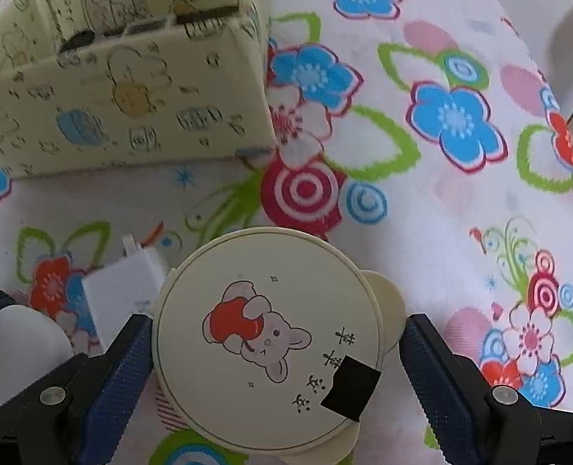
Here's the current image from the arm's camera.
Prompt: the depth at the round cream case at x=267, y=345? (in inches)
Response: 4.3 in

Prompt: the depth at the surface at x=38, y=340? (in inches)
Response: 4.4 in

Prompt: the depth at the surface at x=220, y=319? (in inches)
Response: 4.4 in

